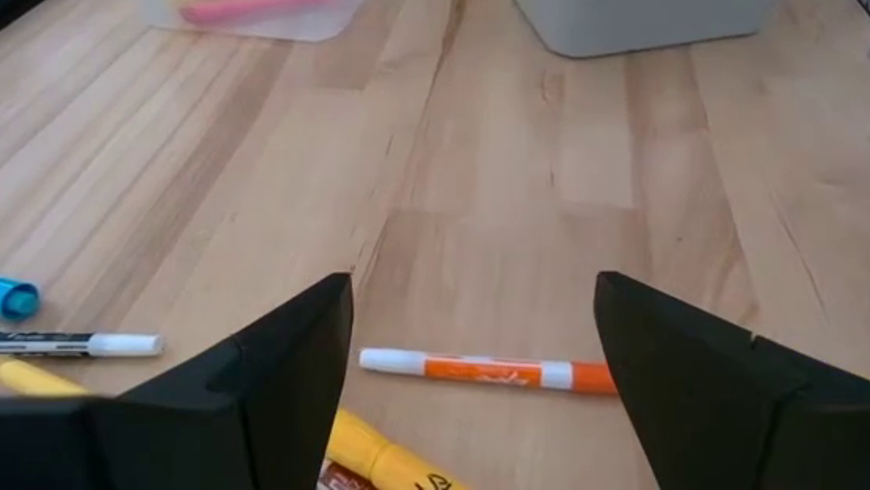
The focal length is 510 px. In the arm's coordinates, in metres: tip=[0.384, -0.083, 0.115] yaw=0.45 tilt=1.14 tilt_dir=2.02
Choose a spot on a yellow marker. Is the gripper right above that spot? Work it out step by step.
Yellow marker: at (381, 457)
Where the gripper would land: (461, 483)
Gap right in the image ≈ -0.029 m
Gap up in the image ≈ 0.004 m
Image right, in the arm's axes = (cos(yaw), sin(yaw)) = (cos(0.45), sin(0.45)) = (0.900, 0.435)
Image up, in the arm's axes = (-sin(yaw), cos(yaw)) = (-0.435, 0.900)
Move = gap right × image right + gap up × image up = -0.029 × (0.900, 0.435) + 0.004 × (-0.435, 0.900) = (-0.028, -0.009) m
Goal = tip + move = (0.384, -0.083) + (-0.028, -0.009) = (0.356, -0.092) m
Distance to move = √((-0.028)² + (-0.009)²) = 0.029 m
Lined up (within 0.02 m)? 0.029 ≥ 0.02, so no
